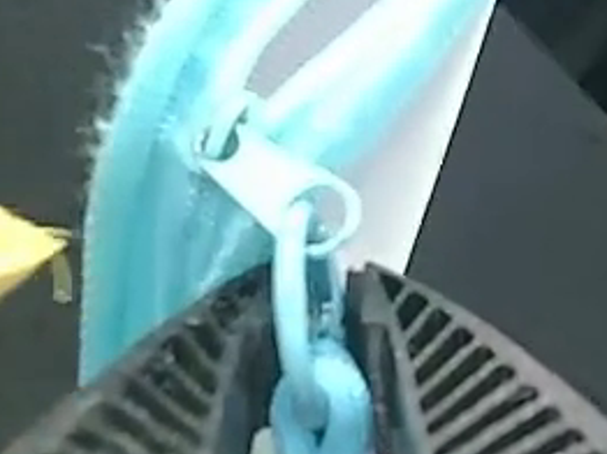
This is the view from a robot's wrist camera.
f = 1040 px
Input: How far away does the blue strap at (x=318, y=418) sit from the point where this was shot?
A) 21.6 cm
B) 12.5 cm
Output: B
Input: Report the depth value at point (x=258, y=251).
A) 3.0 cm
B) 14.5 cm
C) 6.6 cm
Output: B
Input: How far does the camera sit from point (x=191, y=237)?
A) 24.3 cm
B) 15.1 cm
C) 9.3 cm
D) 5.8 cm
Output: B
